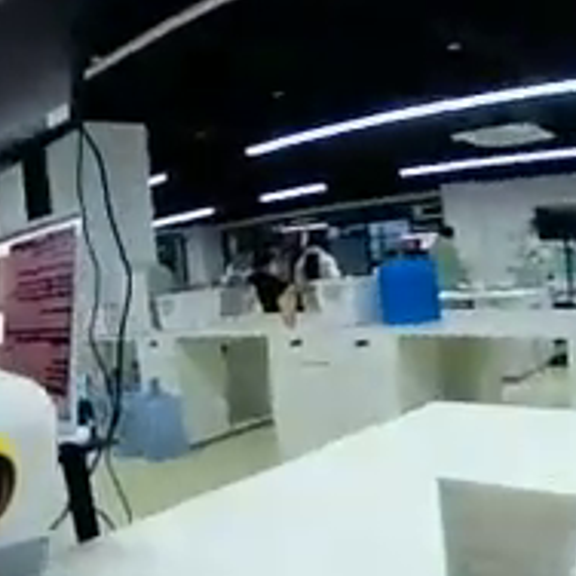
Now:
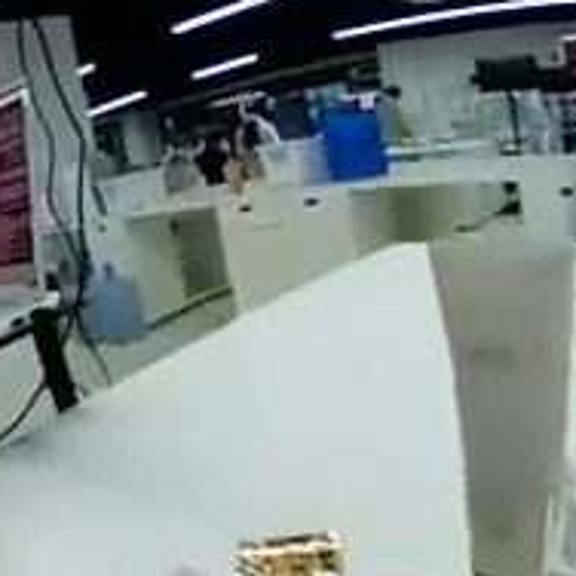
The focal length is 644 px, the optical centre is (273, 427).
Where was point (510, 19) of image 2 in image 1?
[571, 166]
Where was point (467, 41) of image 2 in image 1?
[528, 186]
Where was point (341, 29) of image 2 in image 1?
[408, 166]
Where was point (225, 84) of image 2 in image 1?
[292, 209]
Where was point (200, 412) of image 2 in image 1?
[214, 569]
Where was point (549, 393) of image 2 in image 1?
out of view
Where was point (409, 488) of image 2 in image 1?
out of view
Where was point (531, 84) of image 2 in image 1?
out of view
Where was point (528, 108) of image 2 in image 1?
out of view
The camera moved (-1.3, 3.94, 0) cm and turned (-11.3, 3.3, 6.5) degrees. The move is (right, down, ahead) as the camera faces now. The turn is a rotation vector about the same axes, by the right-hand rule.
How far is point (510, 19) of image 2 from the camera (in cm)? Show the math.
In image 1: (571, 166)
Lens distortion: too large to triangulate
Depth by eye ≈ 475.8 cm
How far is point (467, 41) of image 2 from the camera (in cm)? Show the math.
In image 1: (528, 186)
Lens distortion: too large to triangulate
Depth by eye ≈ 495.3 cm
